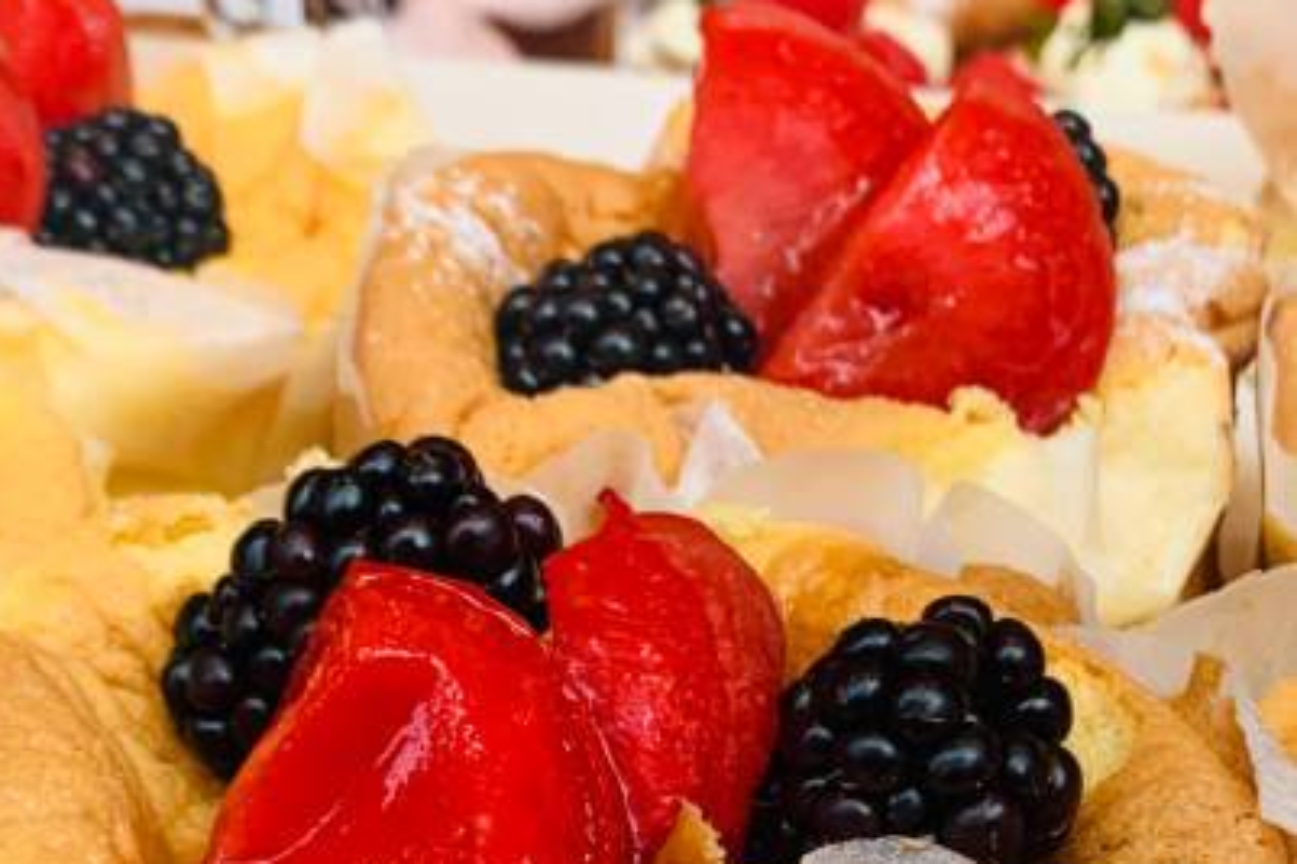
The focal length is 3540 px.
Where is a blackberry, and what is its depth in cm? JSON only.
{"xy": [315, 561], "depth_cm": 25.6}
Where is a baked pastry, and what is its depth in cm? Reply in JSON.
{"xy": [832, 254], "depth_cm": 31.3}
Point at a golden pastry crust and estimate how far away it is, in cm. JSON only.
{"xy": [143, 855], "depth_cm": 25.5}
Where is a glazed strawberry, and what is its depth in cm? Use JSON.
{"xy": [386, 855], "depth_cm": 23.5}
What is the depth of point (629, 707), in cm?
24.6
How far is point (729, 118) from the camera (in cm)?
31.8
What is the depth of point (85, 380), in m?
0.316
